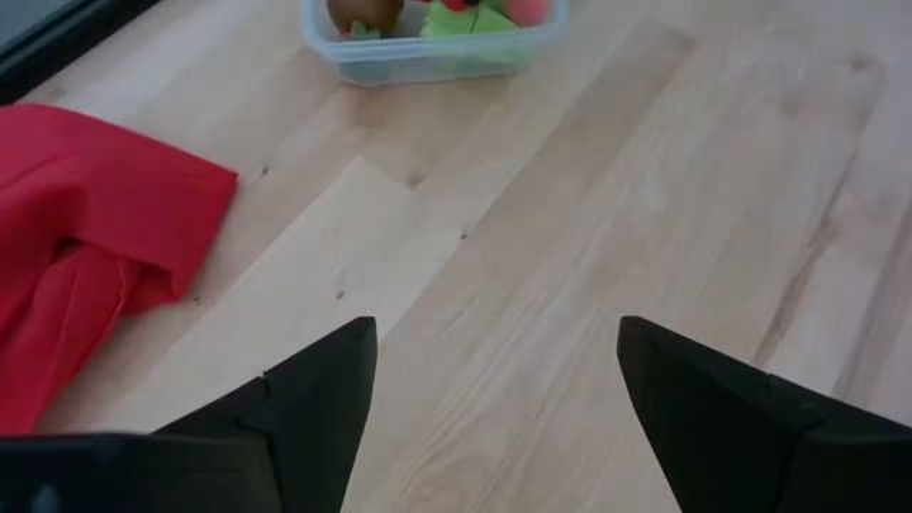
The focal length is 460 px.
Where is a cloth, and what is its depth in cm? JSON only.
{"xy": [116, 201], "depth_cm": 24.2}
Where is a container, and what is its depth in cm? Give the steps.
Pixel: (409, 57)
Edge pixels: (307, 43), (547, 43)
Span in the image = 547 - 307 = 240 px
True span ≈ 15.4 cm
Depth = focal length × true span / span in the image = 460 × 15.4 / 240 = 29.5 cm
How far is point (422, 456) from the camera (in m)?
0.249
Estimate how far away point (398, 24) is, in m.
0.329
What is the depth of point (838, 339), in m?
0.287
